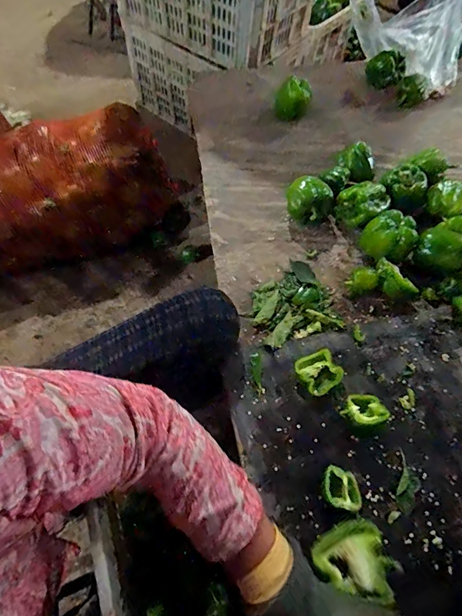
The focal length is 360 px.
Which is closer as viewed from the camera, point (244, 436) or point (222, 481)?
point (222, 481)

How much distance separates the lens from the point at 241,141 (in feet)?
2.579

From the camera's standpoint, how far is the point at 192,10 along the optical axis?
958 millimetres

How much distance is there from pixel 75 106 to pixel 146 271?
0.918 metres

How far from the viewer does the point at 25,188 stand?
33.34 inches

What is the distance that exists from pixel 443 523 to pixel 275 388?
0.822 ft

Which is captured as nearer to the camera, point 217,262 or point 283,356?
point 283,356

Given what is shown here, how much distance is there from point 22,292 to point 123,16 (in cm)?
92.9

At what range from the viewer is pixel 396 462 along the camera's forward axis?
46.7 cm

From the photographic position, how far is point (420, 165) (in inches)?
26.50

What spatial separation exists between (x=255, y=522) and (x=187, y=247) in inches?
32.17

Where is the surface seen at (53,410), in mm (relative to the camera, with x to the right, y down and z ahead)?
(-107, 62, 218)

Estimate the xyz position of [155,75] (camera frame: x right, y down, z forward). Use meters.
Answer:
(-0.250, -0.771, 1.203)

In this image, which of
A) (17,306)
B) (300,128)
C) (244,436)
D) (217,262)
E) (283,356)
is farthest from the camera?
(17,306)

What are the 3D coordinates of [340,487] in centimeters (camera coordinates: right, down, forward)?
(13.1, 21.7, 43.8)

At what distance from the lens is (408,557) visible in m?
0.416

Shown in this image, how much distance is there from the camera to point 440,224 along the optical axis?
0.633 meters

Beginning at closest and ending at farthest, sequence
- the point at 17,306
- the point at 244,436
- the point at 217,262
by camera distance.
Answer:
the point at 244,436, the point at 217,262, the point at 17,306

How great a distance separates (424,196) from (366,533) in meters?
0.553

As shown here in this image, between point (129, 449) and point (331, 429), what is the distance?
0.305m

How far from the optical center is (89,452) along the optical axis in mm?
232

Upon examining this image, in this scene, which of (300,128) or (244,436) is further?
(300,128)

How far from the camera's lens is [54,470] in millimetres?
207
